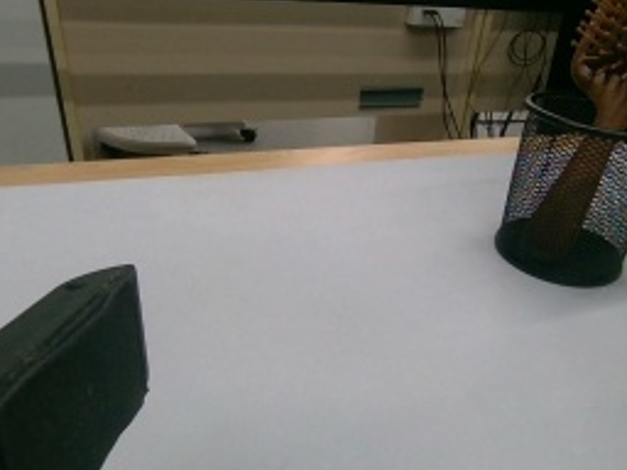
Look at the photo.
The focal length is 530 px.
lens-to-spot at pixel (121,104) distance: 1390 mm.
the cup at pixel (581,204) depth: 298 mm.
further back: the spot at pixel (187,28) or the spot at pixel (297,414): The spot at pixel (187,28).
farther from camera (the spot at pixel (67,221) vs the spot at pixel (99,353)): The spot at pixel (67,221).
